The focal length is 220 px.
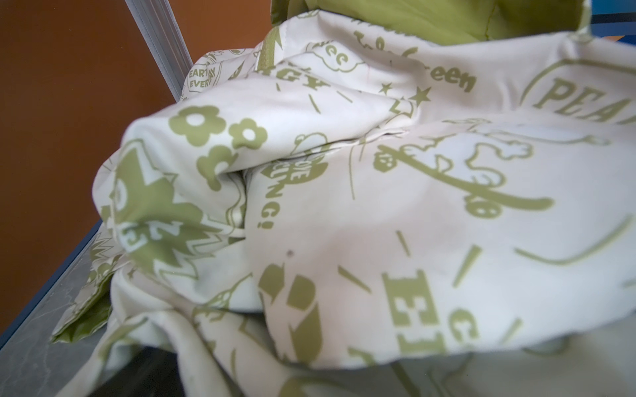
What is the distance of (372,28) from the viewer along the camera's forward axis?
104 millimetres

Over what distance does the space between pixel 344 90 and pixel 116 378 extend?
0.111 m

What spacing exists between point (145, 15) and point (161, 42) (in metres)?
0.035

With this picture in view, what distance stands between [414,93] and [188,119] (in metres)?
0.092

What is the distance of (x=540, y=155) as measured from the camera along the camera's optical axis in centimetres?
6.4

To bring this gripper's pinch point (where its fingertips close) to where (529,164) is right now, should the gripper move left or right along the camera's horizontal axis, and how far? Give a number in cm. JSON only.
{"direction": "right", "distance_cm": 6.2}

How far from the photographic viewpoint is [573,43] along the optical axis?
0.073 meters

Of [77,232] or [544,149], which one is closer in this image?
[544,149]

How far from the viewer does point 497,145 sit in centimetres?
6.9

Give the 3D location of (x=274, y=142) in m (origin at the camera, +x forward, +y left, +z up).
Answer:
(0.076, 0.013, 0.017)

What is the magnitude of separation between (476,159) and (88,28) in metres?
0.424

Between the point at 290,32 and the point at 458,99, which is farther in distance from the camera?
the point at 290,32

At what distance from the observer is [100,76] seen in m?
0.290

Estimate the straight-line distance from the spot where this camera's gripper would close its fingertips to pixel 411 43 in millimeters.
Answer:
120

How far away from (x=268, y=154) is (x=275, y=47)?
8.5 centimetres

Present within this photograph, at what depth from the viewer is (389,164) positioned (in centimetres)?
7.5

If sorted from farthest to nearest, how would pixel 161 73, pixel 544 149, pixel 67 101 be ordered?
pixel 161 73 > pixel 67 101 > pixel 544 149

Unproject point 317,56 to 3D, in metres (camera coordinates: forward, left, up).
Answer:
(0.102, -0.003, 0.060)

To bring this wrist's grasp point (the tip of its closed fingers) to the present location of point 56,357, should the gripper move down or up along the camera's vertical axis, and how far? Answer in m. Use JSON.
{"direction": "down", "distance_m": 0.053}

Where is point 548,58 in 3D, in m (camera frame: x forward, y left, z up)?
(0.076, -0.081, 0.044)

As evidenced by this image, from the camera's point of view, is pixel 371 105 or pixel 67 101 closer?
pixel 371 105

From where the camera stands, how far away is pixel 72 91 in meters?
0.258

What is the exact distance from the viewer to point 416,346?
4.7 cm

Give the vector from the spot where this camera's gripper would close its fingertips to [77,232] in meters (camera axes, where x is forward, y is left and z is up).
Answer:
(0.171, 0.279, 0.010)

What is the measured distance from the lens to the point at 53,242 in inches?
9.52

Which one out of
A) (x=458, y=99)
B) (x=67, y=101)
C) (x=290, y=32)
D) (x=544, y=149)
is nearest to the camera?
(x=544, y=149)
